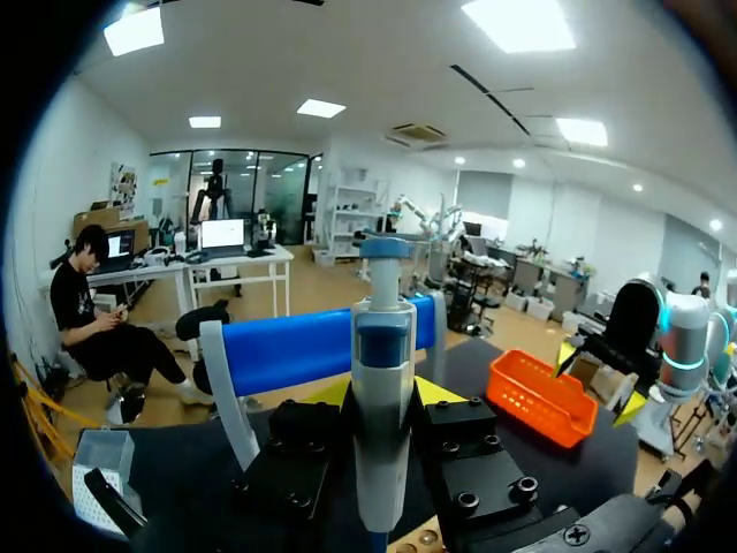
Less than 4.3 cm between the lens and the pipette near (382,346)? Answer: nope
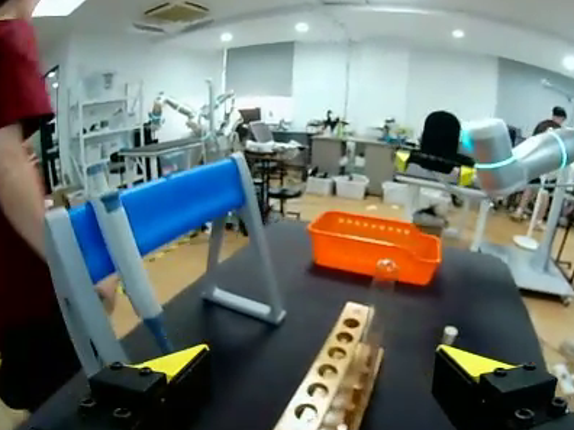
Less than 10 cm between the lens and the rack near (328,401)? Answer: nope
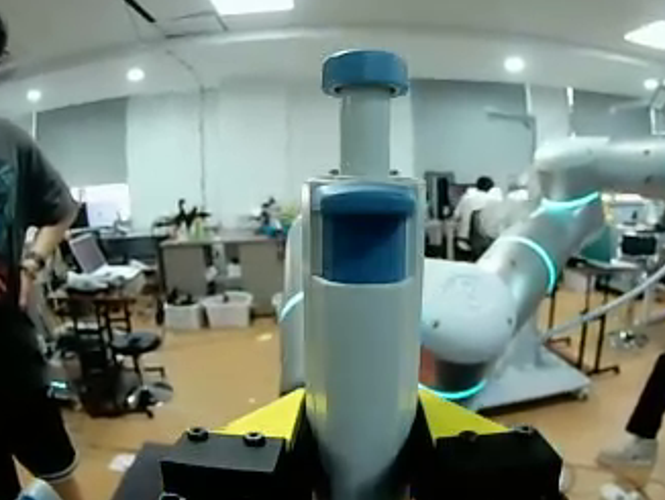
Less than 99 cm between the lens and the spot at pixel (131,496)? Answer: yep
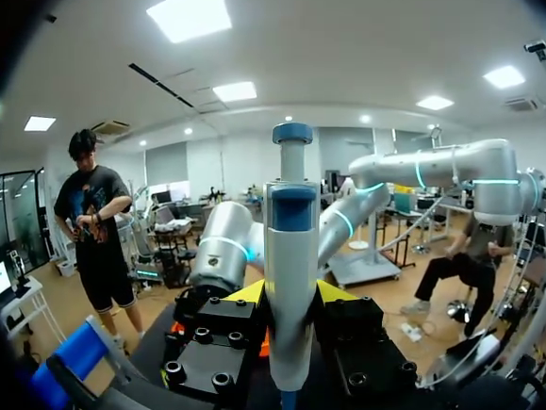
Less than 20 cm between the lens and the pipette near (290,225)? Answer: yep
